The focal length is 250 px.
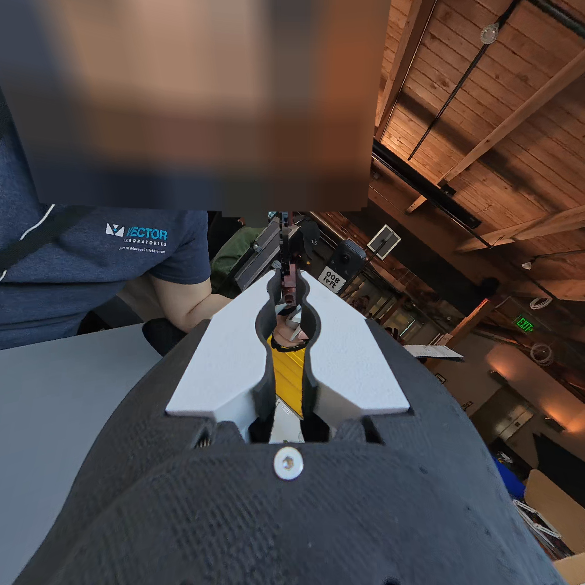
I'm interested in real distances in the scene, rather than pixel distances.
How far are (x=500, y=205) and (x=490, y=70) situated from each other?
188.2 cm

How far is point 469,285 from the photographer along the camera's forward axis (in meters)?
4.994

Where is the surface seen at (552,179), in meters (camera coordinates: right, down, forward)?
(2.833, -1.235, 2.671)

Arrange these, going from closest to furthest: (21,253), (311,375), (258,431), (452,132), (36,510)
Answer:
(311,375)
(36,510)
(21,253)
(258,431)
(452,132)

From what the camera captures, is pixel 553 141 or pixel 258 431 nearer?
pixel 258 431

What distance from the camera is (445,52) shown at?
7.841 feet

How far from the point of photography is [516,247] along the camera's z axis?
13.060 feet

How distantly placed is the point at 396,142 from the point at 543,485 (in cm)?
435.4

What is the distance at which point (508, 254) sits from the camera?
4263mm

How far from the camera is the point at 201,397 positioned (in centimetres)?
6.7

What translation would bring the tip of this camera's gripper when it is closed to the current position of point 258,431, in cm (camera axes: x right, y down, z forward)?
(-5.5, 24.8, 26.2)

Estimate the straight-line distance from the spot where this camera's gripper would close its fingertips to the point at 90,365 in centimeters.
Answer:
35.1

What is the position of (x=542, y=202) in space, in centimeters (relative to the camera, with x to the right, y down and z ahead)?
(305.1, -109.8, 299.2)

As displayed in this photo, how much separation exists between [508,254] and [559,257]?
2.487 feet

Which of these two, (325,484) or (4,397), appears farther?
(4,397)

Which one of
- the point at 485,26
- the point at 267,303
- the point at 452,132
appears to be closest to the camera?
the point at 267,303

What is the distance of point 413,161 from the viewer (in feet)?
13.299

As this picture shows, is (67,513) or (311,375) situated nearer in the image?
(67,513)

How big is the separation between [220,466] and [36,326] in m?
0.404

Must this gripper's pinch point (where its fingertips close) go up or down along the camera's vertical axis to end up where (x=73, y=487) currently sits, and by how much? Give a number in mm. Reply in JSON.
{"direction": "down", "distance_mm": 53}

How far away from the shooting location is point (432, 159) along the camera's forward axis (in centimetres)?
368.4

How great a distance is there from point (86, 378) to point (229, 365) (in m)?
0.358

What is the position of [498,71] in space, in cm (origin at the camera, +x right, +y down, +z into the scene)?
(185.8, -199.5, 221.2)

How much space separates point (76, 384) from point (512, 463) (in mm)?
3388

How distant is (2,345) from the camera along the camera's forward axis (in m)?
0.281

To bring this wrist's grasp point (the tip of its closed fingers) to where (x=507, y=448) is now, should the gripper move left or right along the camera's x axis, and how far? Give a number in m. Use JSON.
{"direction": "right", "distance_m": 2.308}

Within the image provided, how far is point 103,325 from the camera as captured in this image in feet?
1.764
